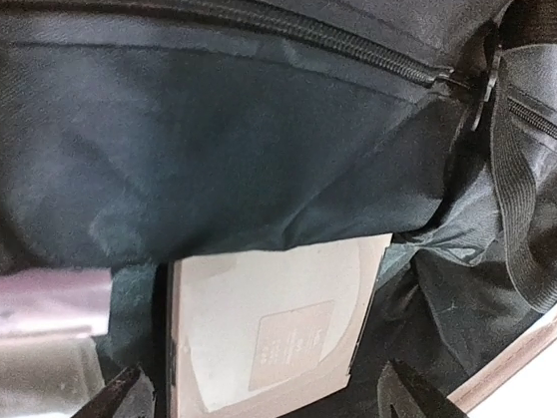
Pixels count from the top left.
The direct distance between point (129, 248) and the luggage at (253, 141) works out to 4 centimetres.
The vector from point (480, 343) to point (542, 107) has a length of 16 centimetres.
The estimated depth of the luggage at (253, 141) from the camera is 8 centimetres.
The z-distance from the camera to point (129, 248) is 7 centimetres.
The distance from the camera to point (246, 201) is 8 centimetres.
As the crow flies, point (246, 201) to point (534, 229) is 18 centimetres.
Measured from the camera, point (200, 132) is 7 centimetres away.
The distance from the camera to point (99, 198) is 6 centimetres.
